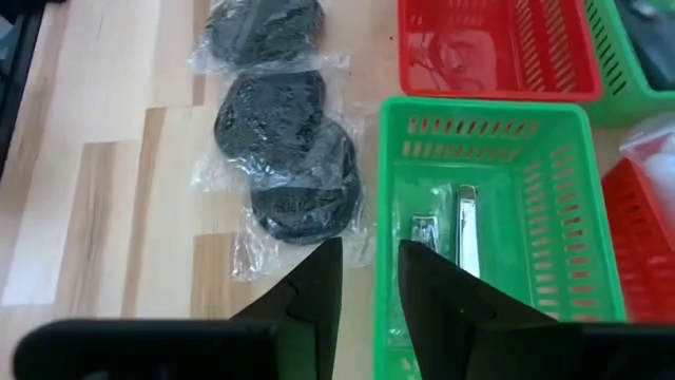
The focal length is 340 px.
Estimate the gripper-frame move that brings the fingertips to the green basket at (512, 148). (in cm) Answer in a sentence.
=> The move is 10.1 centimeters right, 0.5 centimeters up and 11.8 centimeters forward.
